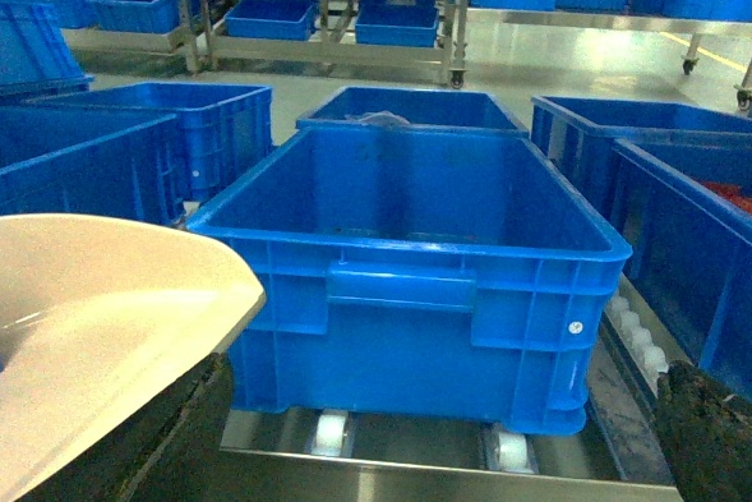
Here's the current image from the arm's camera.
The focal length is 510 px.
> Give me the in-plane correction for aiming the gripper at the shelf rail at 455,488. Answer in a sentence.
Pointing the fingers straight at the shelf rail at 455,488 calls for a shift of 3.5 cm right and 25.7 cm down.
> Please say distance from gripper finger tip until the large blue crate at 418,272. Reply in plain English.
Distance from the fingertips to the large blue crate at 418,272: 25.0 cm.
> What distance is the shelf rail at 455,488 from the camera at? Answer in a sentence.
The distance from the camera to the shelf rail at 455,488 is 35.6 cm.
